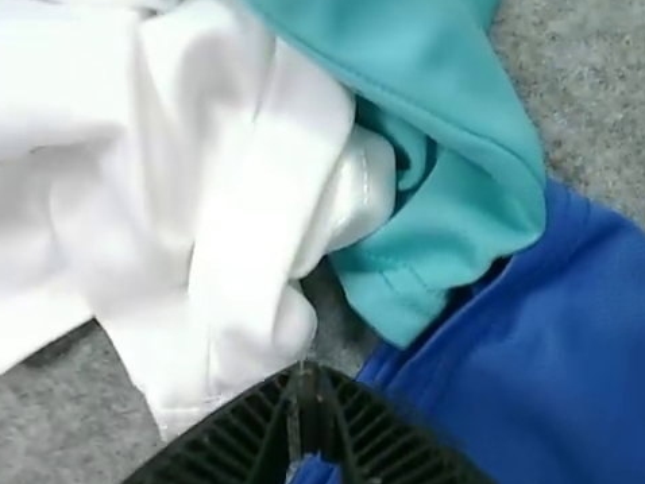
From this vantage point, how far off is the point at column 601, row 97, in inches? Return JSON.
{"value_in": 6.7}
If you measured from the camera, would the point at column 184, row 413 or the teal shirt seen at column 440, row 111 be closer? Return JSON.
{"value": "teal shirt seen at column 440, row 111"}
Distance of the point at column 564, row 77 from the lens, in inches? Return JSON.
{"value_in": 6.8}
Which is farther out, the white shirt seen at column 123, row 151 or the point at column 636, row 41? Return JSON.
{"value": "point at column 636, row 41"}
How far from the point at column 254, row 132 is the white shirt seen at column 123, row 151, in inches? Return JSON.
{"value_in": 1.1}
